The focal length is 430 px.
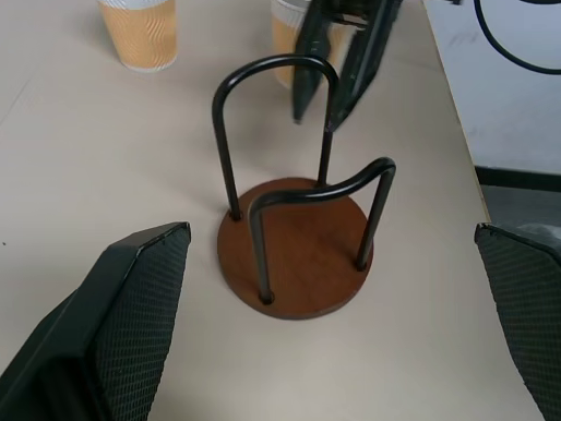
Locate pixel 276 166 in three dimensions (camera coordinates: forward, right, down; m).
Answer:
(0.338, -0.003, -0.035)

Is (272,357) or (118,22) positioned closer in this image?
(272,357)

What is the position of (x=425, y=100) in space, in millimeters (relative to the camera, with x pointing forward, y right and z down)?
(400, 136, -104)

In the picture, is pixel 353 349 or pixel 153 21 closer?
pixel 353 349

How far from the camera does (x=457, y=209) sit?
0.328 metres

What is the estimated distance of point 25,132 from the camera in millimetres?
352

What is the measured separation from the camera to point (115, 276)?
7.0 cm

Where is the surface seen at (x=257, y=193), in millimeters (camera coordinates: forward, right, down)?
(318, -17, -12)

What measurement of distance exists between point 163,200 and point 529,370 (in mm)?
273

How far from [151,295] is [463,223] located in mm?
291

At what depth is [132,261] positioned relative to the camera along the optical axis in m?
0.073

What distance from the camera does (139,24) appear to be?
0.365m

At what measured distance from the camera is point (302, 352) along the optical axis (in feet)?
0.855

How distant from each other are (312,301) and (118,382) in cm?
21.1

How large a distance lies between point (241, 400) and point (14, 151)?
263 mm

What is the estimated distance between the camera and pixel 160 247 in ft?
0.278

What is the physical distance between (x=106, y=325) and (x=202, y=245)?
0.235 m

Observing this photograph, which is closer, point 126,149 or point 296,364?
point 296,364

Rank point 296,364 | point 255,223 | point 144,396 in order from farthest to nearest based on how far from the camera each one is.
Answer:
point 296,364
point 255,223
point 144,396

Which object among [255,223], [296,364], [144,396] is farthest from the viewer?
[296,364]

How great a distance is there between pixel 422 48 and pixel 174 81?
0.259 m

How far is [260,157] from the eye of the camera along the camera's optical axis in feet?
1.126

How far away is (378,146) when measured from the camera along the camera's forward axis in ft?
1.185
